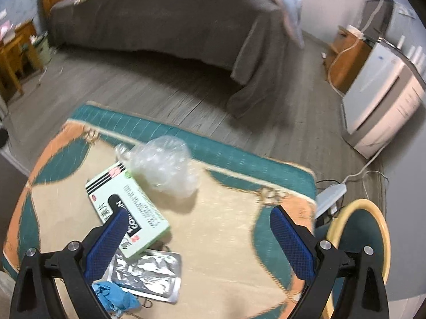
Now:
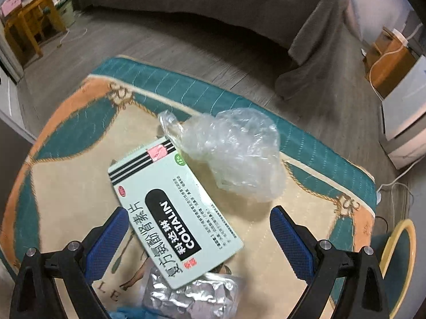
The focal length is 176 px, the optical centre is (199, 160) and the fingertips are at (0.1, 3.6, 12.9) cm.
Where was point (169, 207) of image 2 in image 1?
[122, 204]
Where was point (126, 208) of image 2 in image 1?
[97, 207]
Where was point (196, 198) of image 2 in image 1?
[138, 197]
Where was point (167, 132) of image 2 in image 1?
[120, 158]
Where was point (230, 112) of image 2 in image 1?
[154, 140]
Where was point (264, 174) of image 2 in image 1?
[178, 178]
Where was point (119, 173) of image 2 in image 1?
[91, 187]
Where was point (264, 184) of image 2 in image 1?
[179, 184]
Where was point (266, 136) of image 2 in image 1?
[178, 152]
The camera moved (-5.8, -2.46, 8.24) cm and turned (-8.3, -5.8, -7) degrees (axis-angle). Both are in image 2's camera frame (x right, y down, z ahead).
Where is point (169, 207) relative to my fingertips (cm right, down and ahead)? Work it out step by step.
Match in image 1: (122, 204)
Lens distortion: small
With the camera's turn undone = (122, 204) rotated by (8.3, 5.8, 7) degrees = (141, 169)
Shift in y = 169 − 207 = -38 px
Pixels from centre = 169 − 160 = 9 px
Depth = (focal length × move down − pixels from centre × move ahead) ÷ shift = (176 × (-2.46) − 9 × 8.24) ÷ (-38) = (-432.96 − 74.16) ÷ (-38) = -507.12 ÷ (-38) = 13.3 cm
Right of the camera = (x − centre x) × depth ÷ focal length = (169 − 199) × 13.3 ÷ 176 = -2.3 cm
Down from the camera = (y − centre y) × depth ÷ focal length = (207 − 160) × 13.3 ÷ 176 = 3.6 cm
Offset = (right, down, depth) − fingertips = (-2.3, 3.6, 13.3) − (0.1, 3.6, 12.9) = (-2.4, 0.0, 0.4) cm
Would closing now pinch that exact spot? maybe
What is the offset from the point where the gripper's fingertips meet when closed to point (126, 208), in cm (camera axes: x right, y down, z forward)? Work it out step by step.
Match in image 1: (97, 207)
Lens distortion: too large to triangulate
Estimated depth ≈ 14.0 cm
Right of the camera ≈ -6.3 cm
Down from the camera ≈ 4.1 cm
Offset = (right, down, depth) − fingertips = (-6.3, 4.1, 14.0) − (0.1, 3.6, 12.9) = (-6.4, 0.5, 1.1) cm
Would closing now pinch that exact spot? no
